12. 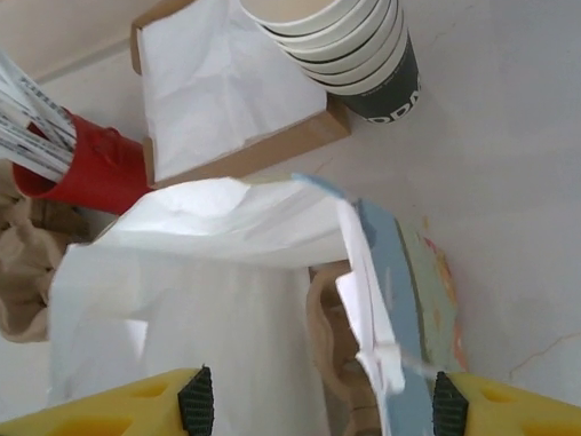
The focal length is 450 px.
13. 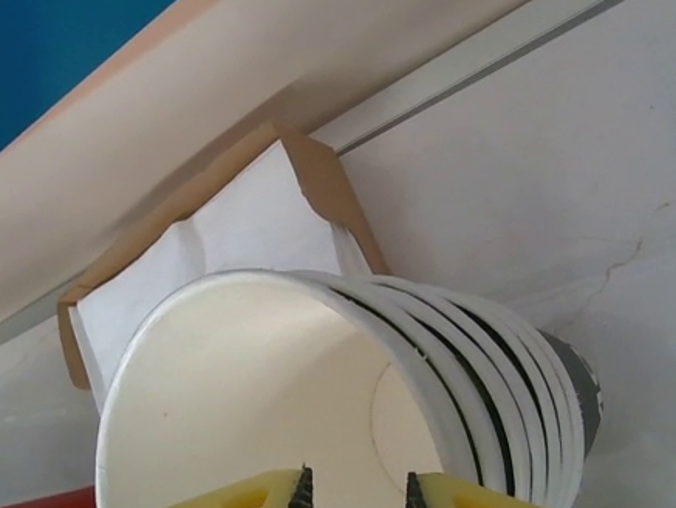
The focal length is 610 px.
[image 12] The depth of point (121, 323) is 8.6 in.
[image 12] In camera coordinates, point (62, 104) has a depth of 26.0 in.
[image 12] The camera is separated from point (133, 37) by 20.7 in.
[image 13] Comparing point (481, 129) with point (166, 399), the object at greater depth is point (481, 129).
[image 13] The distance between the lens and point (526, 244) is 11.7 in.
